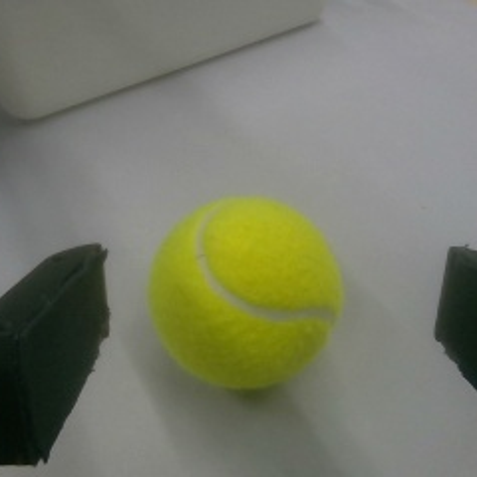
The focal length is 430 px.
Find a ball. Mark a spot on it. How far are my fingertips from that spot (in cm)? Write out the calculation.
Where the fingertips would meet: pixel (266, 263), depth ≈ 11.2 cm
Ball: pixel (245, 291), depth ≈ 12.3 cm
Forward = object depth − fingertip depth = 12.3 − 11.2 = 1.1 cm
Right of the fingertips ≈ -0.5 cm
Down from the fingertips ≈ 0.9 cm
Distance = √(forward² + right² + down²) = √(1.1² + (-0.5)² + 0.9²) = 1.5 cm
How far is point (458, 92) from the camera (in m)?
0.294
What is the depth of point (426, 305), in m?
0.191
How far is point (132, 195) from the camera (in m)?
0.239
